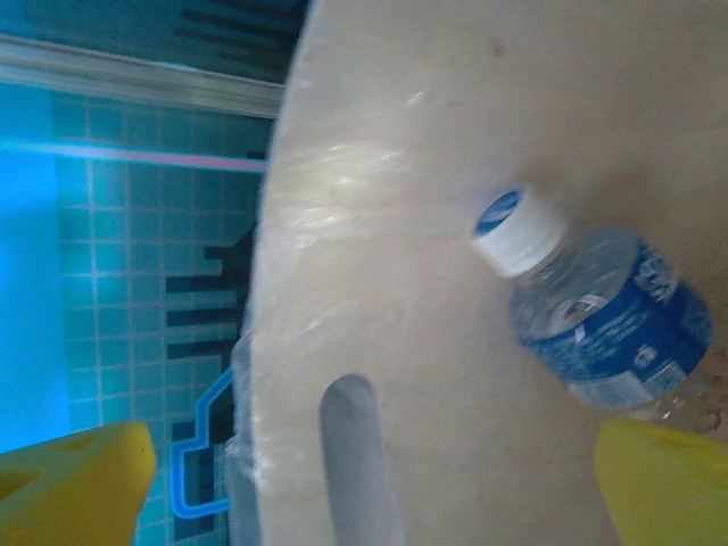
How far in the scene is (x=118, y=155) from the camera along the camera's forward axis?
0.49 metres

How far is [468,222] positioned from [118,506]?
0.14 metres

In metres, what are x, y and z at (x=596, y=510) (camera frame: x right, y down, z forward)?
(0.114, 0.114, 0.217)

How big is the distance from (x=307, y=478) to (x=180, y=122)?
0.46 metres

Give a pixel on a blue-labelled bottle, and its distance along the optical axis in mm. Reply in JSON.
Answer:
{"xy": [603, 320], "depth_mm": 163}

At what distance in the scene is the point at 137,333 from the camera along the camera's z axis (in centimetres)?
53.1

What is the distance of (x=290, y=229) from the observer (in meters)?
0.15

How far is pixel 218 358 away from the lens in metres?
0.58

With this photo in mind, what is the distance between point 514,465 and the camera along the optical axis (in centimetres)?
20.7

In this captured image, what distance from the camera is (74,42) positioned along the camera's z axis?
15.88 inches

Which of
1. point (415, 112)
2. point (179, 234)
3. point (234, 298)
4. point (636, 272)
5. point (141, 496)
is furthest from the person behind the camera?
point (234, 298)

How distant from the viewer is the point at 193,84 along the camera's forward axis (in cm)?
47.9

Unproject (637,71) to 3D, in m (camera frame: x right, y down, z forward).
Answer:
(0.086, -0.065, 0.139)

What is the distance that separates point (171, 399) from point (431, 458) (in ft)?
1.54

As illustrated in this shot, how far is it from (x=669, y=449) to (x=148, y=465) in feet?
0.32

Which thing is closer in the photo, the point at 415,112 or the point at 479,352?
the point at 415,112

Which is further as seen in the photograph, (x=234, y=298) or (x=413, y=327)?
(x=234, y=298)

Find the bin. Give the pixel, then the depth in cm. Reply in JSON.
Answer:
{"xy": [375, 286], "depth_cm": 17.7}

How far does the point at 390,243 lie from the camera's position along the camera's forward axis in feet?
0.56
